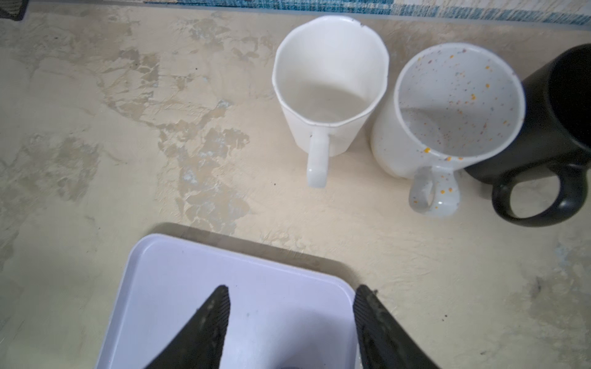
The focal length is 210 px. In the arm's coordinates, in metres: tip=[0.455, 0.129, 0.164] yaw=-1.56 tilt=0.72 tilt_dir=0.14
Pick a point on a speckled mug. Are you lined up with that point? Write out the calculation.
Speckled mug: pixel (450, 119)
Where the gripper would land if it went straight down: (304, 262)
Gap right in the picture ~ 0.157 m
Gap up in the picture ~ 0.137 m
Picture right, in the arm's axes = (cos(yaw), sin(yaw)) = (cos(-1.56), sin(-1.56)) = (0.011, -1.000)
Picture up, in the arm's axes = (-sin(yaw), cos(yaw)) = (1.000, 0.011)
Move = gap right * picture right + gap up * picture up = 0.157 * (0.011, -1.000) + 0.137 * (1.000, 0.011) = (0.139, -0.155) m
Goal = tip + move = (0.455, 0.129) + (0.139, -0.155) = (0.594, -0.026) m
Distance to move = sqrt(0.139**2 + (-0.155)**2) = 0.208 m
Lined up (within 0.02 m)? 0.208 >= 0.02, so no
